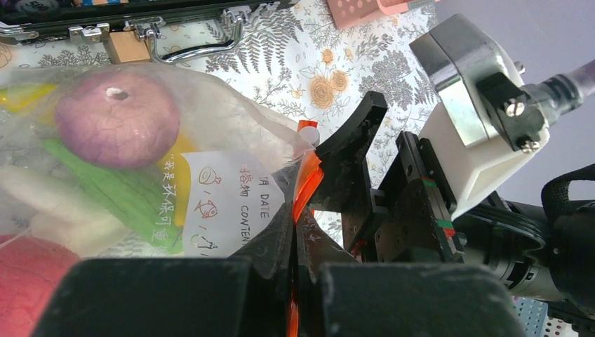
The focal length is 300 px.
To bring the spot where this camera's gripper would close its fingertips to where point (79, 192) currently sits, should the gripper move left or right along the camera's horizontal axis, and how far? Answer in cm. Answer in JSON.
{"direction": "left", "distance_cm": 15.4}

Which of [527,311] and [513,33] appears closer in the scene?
[513,33]

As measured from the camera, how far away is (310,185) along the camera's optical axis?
13.5 centimetres

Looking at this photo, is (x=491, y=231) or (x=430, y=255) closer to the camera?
(x=430, y=255)

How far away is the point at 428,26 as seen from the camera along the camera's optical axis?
1.947 feet

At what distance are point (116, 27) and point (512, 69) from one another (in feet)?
0.934

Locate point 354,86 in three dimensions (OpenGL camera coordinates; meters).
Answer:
(0.085, 0.130, -0.462)

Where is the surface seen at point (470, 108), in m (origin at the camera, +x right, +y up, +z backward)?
(0.063, 0.023, -0.110)

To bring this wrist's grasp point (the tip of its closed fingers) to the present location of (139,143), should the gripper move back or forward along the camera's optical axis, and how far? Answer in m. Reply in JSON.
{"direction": "forward", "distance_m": 0.048}

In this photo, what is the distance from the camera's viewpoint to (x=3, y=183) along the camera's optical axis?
0.206 metres

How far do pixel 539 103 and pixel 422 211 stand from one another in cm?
5.7

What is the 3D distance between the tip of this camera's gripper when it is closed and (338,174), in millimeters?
71

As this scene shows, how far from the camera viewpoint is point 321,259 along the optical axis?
8.0 cm

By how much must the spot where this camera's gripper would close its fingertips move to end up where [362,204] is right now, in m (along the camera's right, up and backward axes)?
(0.043, -0.003, -0.046)

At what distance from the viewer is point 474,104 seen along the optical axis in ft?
0.358

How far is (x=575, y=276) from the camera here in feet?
0.445

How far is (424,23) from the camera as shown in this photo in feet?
1.918

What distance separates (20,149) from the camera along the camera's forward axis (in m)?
0.209

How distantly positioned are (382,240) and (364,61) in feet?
1.260

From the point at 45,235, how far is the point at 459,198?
25.9 centimetres

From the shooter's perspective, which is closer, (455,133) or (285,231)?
(285,231)

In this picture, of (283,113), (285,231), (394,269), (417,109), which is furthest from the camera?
(417,109)

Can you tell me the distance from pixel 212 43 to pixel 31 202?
22.3 centimetres

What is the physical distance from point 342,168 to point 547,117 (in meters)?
0.121

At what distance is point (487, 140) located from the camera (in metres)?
0.117

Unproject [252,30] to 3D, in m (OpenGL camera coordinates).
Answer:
(-0.056, 0.169, -0.361)

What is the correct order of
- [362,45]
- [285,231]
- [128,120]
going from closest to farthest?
[285,231] < [128,120] < [362,45]
